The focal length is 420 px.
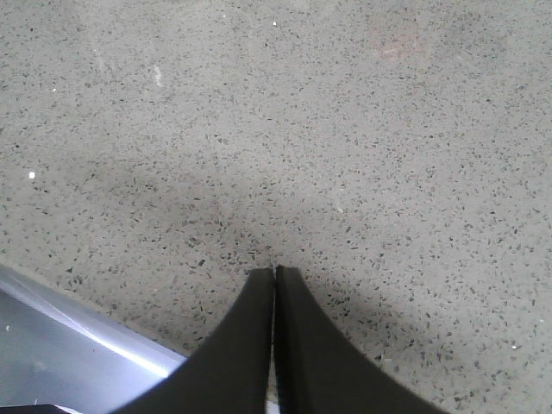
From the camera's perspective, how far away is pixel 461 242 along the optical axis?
0.752 feet

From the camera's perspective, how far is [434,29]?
32.0 cm

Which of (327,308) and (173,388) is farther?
(327,308)

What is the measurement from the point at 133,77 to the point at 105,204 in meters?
0.096

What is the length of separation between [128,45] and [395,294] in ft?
0.783

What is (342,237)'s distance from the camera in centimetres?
22.8

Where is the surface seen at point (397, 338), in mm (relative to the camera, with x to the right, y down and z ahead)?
(59, 67, 202)

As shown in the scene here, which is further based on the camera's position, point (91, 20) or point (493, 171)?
point (91, 20)

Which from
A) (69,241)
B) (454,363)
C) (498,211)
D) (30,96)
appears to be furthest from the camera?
(30,96)

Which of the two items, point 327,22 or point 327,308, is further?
point 327,22

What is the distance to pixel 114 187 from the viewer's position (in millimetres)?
237

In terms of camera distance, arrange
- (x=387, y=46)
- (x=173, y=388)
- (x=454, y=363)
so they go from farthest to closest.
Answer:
1. (x=387, y=46)
2. (x=454, y=363)
3. (x=173, y=388)

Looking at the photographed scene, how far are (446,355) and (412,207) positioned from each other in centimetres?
7.9

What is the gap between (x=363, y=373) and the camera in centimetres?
6.4

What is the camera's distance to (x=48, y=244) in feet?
0.718

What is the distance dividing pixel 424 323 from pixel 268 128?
0.463 feet

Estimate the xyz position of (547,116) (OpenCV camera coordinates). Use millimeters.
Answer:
(179, -53, 281)

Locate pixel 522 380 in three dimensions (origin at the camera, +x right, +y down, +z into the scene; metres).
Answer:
(0.114, 0.084, 0.196)

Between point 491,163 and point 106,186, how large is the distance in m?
0.226

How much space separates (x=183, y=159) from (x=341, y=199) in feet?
0.312

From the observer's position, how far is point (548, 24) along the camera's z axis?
0.331 m

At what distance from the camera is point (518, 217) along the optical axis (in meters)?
0.240

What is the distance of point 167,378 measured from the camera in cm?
6.8
